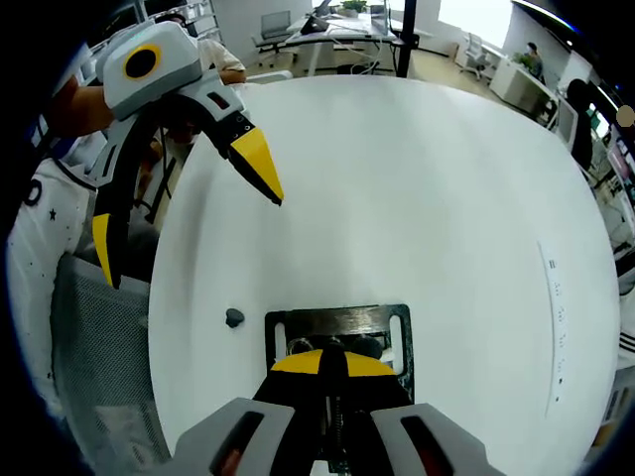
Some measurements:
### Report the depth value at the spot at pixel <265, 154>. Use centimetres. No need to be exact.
The spot at pixel <265, 154> sits about 11 cm away.

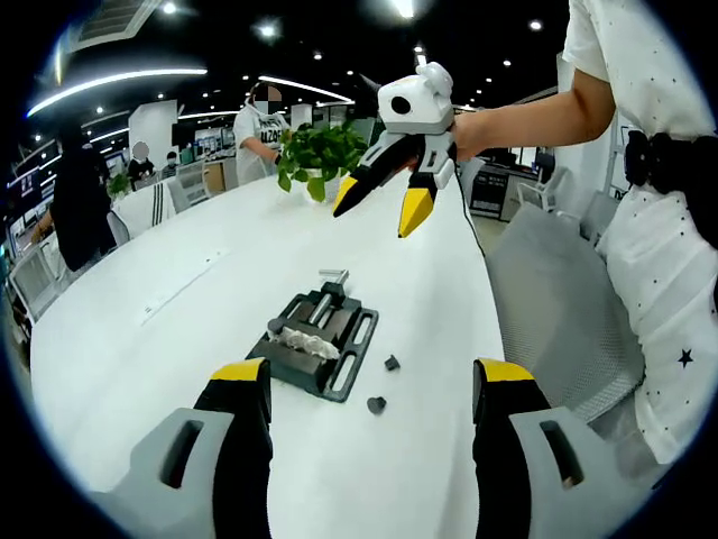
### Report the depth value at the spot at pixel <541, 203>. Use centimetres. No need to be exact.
The spot at pixel <541, 203> sits about 186 cm away.

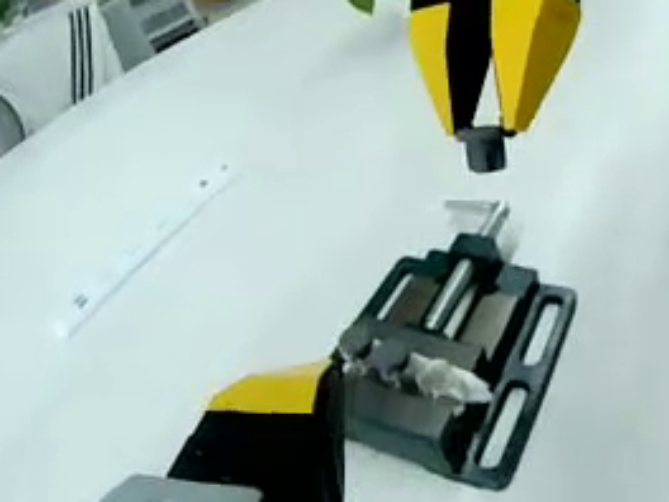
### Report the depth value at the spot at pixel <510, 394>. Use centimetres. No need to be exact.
The spot at pixel <510, 394> sits about 30 cm away.

